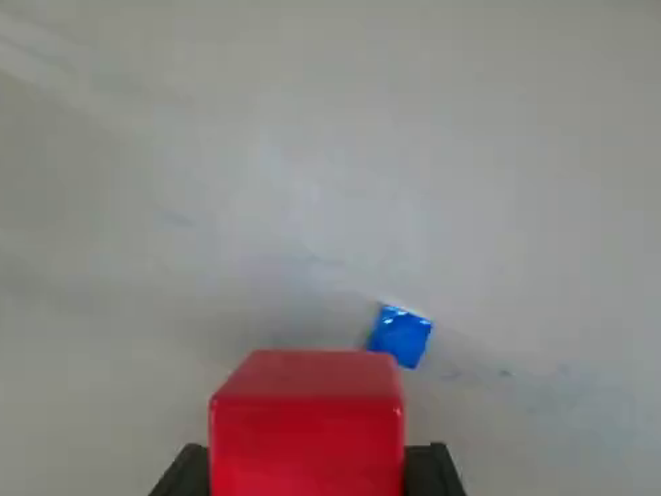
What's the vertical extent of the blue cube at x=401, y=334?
0.036 m

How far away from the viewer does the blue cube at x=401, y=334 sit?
0.308 m

